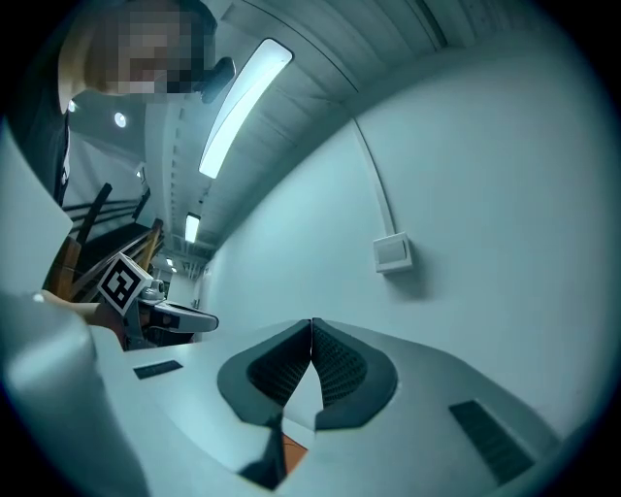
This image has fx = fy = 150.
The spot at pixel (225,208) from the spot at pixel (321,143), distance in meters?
It's about 1.91 m.
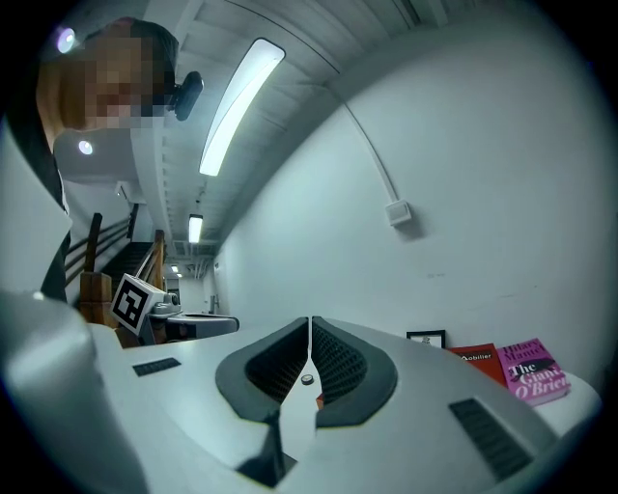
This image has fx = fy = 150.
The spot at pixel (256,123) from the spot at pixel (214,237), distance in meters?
It's about 2.83 m.
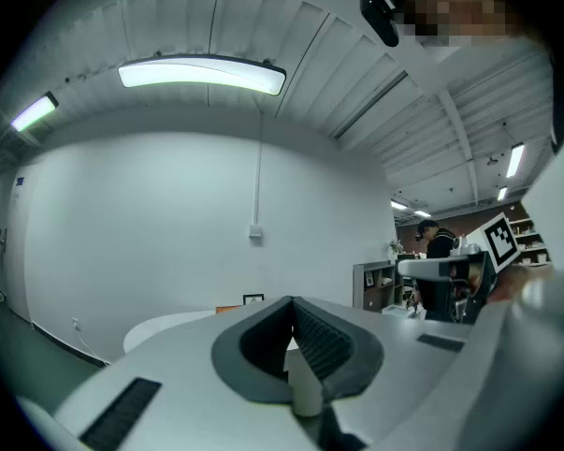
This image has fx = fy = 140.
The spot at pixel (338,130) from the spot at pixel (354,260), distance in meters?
It's about 1.53 m.
